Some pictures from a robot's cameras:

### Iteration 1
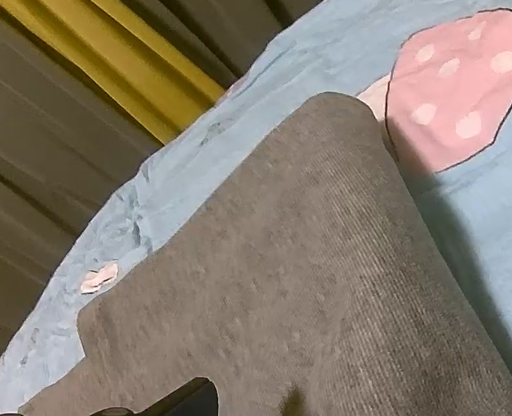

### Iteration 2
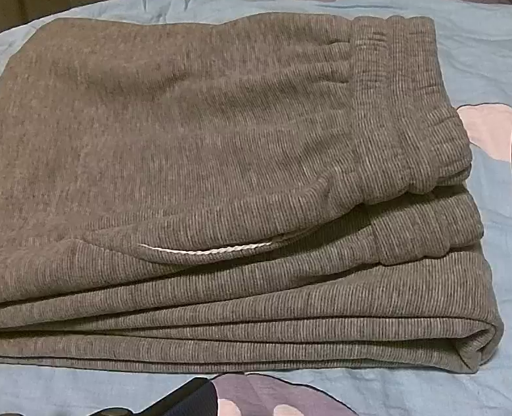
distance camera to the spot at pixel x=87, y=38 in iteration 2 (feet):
1.1
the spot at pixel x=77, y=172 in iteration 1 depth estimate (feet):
4.5
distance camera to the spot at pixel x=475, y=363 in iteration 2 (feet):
0.7
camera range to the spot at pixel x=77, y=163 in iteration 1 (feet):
4.4
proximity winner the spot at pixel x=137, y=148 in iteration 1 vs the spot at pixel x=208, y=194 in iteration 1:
spot at pixel x=208, y=194 in iteration 1
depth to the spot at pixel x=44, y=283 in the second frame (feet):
0.7
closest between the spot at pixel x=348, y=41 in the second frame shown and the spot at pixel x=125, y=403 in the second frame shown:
spot at pixel x=125, y=403 in the second frame shown
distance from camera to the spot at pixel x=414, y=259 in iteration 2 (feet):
0.7
